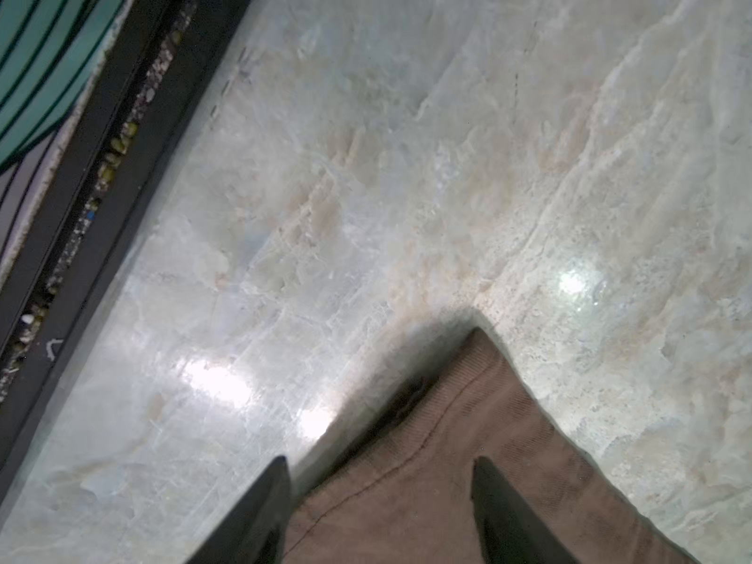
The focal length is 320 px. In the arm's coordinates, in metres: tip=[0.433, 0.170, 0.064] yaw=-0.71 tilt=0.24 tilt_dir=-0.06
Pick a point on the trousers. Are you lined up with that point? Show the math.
Trousers: pixel (450, 439)
Spot straight below the gripper: (355, 369)
Error right in the image ≈ 0.047 m
Error up in the image ≈ -0.041 m
Image right, in the arm's axes = (cos(yaw), sin(yaw)) = (cos(-0.71), sin(-0.71)) = (0.758, -0.652)
Image up, in the arm's axes = (-sin(yaw), cos(yaw)) = (0.652, 0.758)
Move = error right × image right + error up × image up = 0.047 × (0.758, -0.652) + (-0.041) × (0.652, 0.758) = (0.009, -0.062) m
Target = tip + move = (0.433, 0.170) + (0.009, -0.062) = (0.442, 0.108) m
Distance to move = √(0.009² + (-0.062)²) = 0.063 m
Lined up (within 0.02 m)? 0.063 ≥ 0.02, so no
